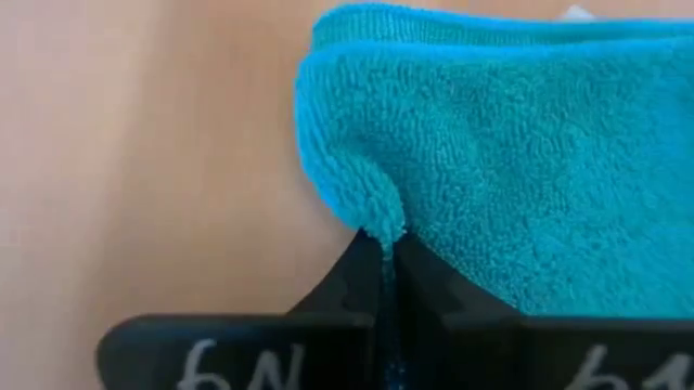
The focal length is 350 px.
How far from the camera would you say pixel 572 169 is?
11.0 centimetres

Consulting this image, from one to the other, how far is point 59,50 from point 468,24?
0.400 feet

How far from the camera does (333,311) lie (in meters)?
0.060

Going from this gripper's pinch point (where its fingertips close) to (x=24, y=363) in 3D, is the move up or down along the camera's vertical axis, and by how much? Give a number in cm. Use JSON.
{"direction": "down", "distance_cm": 2.3}

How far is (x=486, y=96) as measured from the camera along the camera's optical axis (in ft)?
0.356

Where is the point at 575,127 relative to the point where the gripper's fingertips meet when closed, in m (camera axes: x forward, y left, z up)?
(0.003, -0.063, 0.041)

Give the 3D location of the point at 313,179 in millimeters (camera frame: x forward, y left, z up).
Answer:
(101, 10, 5)

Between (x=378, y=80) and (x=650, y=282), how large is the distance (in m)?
0.106

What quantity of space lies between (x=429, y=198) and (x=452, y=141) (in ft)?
0.062

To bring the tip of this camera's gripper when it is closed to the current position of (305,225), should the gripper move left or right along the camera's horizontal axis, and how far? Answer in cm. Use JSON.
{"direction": "left", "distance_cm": 2.3}

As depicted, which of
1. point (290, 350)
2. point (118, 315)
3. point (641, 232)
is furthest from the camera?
point (641, 232)

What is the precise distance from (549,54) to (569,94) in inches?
0.57

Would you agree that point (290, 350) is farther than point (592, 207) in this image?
No

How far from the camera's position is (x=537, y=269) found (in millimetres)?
104

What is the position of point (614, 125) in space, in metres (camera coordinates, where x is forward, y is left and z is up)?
(0.114, -0.087, 0.023)

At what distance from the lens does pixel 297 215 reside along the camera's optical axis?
10.2 centimetres

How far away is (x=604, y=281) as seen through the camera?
0.353 feet

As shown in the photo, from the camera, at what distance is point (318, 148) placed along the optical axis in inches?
3.96

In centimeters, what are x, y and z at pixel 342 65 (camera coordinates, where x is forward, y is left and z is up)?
(10.2, 0.2, 3.8)

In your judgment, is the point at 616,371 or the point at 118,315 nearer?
the point at 616,371

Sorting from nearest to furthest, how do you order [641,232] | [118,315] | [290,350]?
[290,350] → [118,315] → [641,232]

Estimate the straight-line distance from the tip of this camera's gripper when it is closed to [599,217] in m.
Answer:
0.070

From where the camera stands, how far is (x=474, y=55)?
110 mm

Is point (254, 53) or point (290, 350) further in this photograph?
point (254, 53)

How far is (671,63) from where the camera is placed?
11.5 cm

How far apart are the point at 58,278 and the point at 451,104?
119 mm
